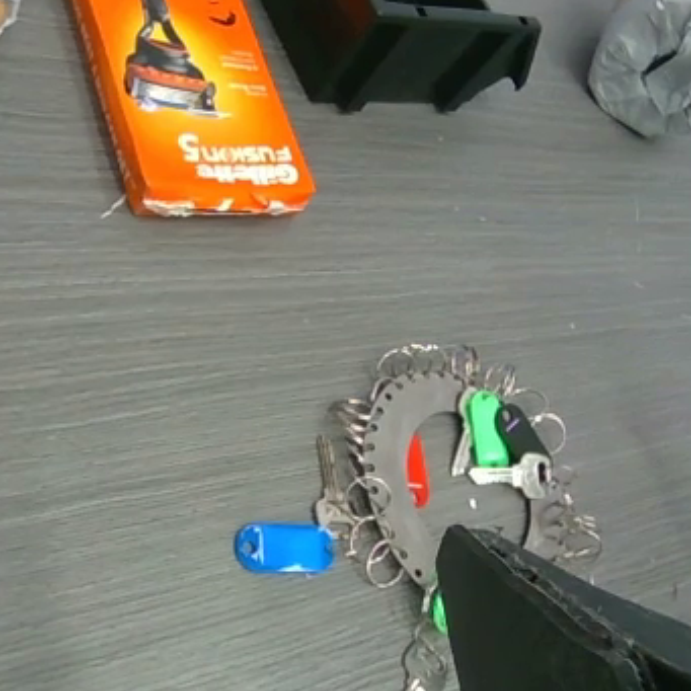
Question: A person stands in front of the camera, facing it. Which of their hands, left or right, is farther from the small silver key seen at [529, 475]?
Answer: right

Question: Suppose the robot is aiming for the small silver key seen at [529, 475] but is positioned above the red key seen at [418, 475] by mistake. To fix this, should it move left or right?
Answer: right

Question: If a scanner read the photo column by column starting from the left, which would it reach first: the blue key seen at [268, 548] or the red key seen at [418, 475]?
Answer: the blue key

